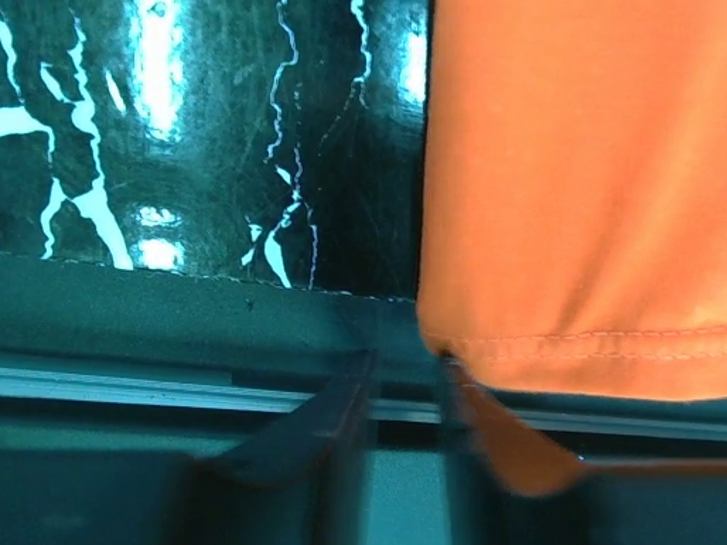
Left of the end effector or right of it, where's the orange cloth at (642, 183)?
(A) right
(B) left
A
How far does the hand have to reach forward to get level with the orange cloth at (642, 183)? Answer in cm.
1.2 centimeters
